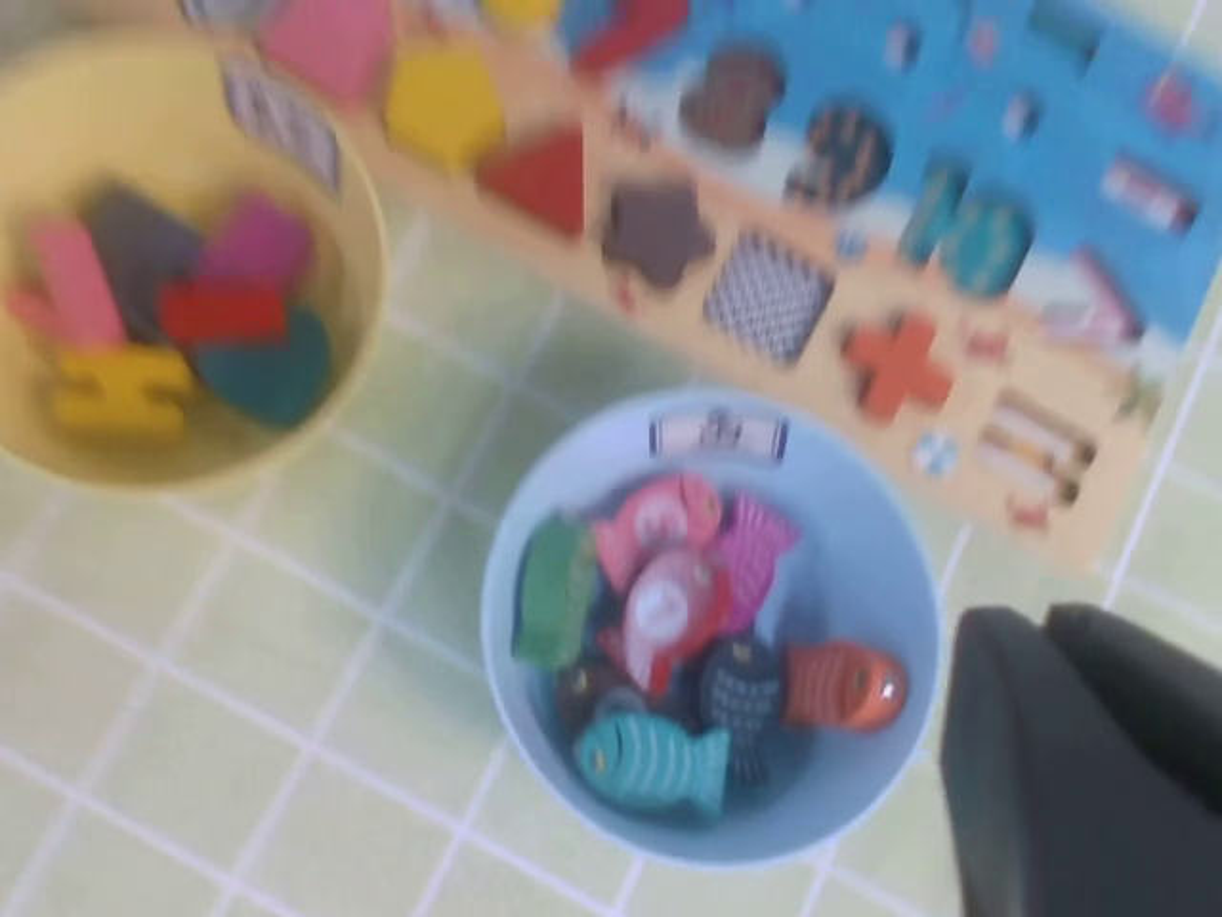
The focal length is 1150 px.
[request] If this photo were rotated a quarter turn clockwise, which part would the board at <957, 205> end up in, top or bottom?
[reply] bottom
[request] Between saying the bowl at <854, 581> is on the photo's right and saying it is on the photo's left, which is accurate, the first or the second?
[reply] the first
